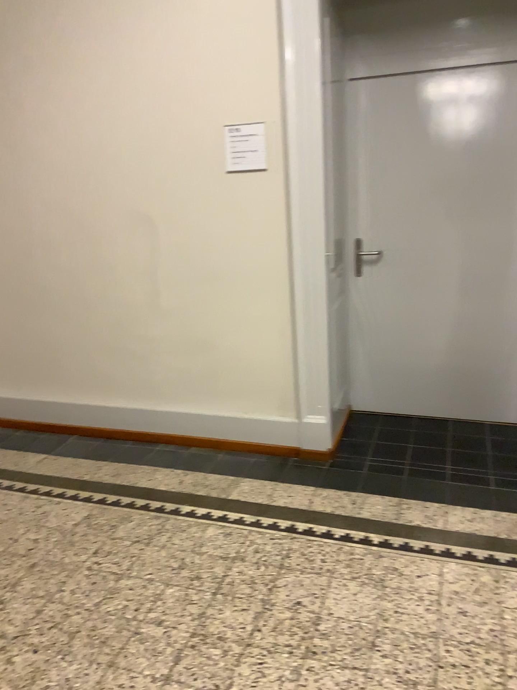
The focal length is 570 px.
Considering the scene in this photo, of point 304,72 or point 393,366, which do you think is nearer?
point 304,72

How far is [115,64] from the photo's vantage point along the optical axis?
2.90 meters

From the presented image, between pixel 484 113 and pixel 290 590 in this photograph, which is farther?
pixel 484 113

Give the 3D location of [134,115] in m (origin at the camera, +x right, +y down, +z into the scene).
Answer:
(-0.63, -1.14, 2.93)

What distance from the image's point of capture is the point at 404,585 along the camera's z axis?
7.00 ft

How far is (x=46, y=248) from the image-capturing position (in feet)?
11.0

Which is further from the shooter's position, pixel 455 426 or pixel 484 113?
pixel 455 426

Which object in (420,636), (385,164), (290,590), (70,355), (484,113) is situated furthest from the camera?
(70,355)

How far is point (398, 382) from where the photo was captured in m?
3.56

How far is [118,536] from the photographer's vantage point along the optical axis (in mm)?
2529

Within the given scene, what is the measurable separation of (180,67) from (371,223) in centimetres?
135

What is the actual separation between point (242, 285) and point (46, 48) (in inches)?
64.1

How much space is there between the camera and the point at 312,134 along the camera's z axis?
2682 millimetres

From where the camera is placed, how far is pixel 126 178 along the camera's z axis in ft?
9.98

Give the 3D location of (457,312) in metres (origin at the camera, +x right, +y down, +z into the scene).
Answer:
(1.16, -0.14, 3.31)

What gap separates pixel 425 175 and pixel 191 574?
93.2 inches

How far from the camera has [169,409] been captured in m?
3.36

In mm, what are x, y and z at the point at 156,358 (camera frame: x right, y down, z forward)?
(-587, 122, 3309)

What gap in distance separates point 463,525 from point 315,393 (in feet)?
3.40

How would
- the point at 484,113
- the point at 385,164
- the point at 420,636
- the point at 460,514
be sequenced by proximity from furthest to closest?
the point at 385,164
the point at 484,113
the point at 460,514
the point at 420,636

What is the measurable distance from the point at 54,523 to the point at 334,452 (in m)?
1.48

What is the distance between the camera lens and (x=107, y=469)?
10.2 ft

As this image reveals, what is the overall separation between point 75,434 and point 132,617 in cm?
168
